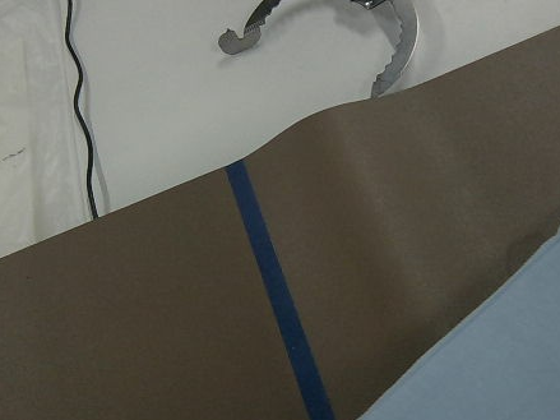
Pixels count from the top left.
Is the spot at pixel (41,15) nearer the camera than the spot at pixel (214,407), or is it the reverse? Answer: The spot at pixel (214,407).
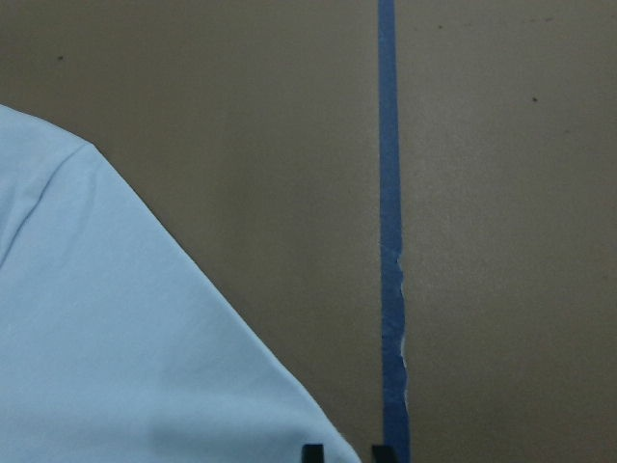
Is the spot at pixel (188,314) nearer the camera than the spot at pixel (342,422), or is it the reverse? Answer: The spot at pixel (342,422).
